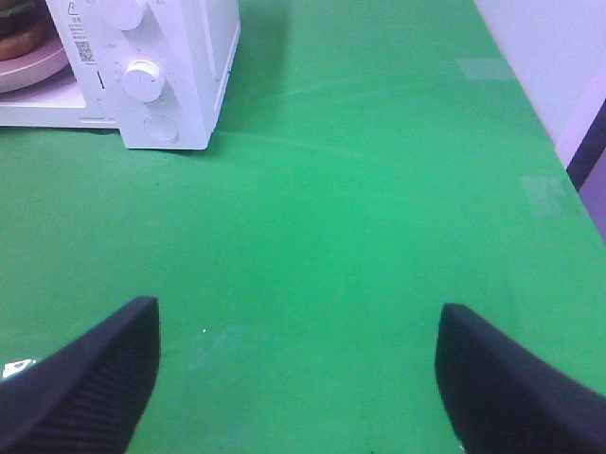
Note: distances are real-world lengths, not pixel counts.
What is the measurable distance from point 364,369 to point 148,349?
0.935ft

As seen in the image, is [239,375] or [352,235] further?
[352,235]

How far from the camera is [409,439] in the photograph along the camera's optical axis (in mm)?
336

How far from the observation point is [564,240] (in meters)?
0.46

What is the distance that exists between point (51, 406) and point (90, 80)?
0.46 metres

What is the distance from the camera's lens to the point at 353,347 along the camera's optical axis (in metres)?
0.38

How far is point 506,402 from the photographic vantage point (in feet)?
0.33

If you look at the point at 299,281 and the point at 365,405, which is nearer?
the point at 365,405

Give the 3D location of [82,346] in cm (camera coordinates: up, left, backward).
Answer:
(-2.6, 4.2, -9.1)

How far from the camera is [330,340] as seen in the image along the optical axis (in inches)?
15.22

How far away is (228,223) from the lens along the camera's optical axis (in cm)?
47.2

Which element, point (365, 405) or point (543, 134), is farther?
point (543, 134)

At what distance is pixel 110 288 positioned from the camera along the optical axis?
422 millimetres

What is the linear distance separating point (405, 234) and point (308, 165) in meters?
0.14

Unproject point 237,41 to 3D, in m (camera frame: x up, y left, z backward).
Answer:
(0.251, 0.098, -0.704)

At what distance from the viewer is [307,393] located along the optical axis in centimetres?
35.7

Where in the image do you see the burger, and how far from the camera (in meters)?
(20,29), 0.522 meters

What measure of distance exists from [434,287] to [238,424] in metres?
0.20
